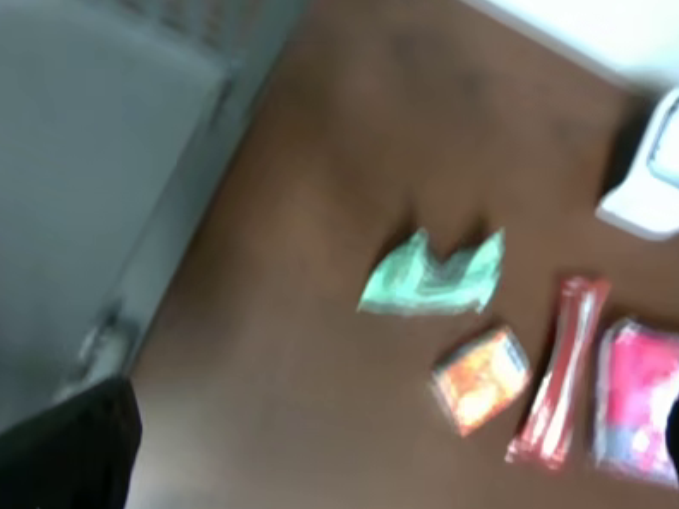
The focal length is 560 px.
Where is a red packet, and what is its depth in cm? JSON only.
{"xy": [539, 444], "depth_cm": 49.5}
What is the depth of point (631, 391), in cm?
48.4
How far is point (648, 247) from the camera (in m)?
0.592
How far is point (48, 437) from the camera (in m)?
0.075
